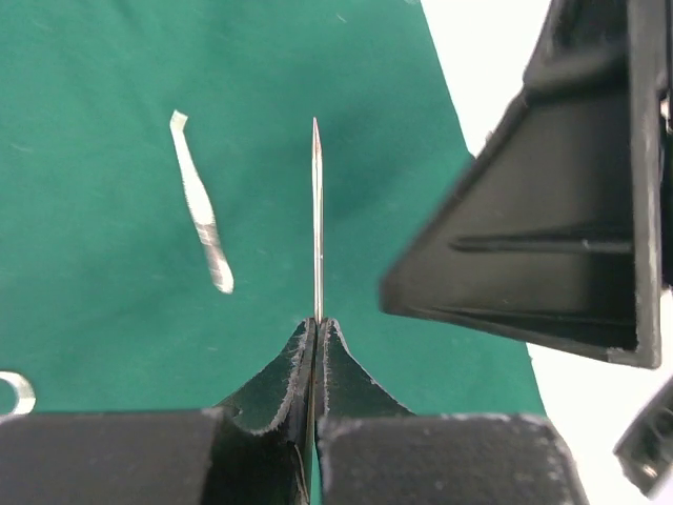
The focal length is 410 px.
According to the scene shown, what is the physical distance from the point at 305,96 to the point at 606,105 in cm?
19.1

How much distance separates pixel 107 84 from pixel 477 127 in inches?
9.46

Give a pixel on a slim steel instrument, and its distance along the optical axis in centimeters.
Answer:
[315,210], 25.4 centimeters

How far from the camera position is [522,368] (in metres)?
0.34

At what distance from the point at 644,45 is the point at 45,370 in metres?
0.27

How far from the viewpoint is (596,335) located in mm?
93

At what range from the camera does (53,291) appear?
208mm

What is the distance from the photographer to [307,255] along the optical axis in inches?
10.19

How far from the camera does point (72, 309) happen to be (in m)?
0.21

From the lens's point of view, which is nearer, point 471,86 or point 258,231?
point 258,231

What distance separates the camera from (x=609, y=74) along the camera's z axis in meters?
0.08

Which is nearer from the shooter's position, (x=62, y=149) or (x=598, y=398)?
(x=62, y=149)

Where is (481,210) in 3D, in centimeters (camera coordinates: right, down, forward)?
(3.8, -1.2, 11.4)

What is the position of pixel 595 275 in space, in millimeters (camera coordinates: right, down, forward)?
(60, 5, 97)

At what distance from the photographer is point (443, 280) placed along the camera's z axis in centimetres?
12.5

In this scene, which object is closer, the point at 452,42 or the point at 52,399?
the point at 52,399

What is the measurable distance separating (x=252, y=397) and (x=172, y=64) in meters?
0.21

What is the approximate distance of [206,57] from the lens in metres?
0.23
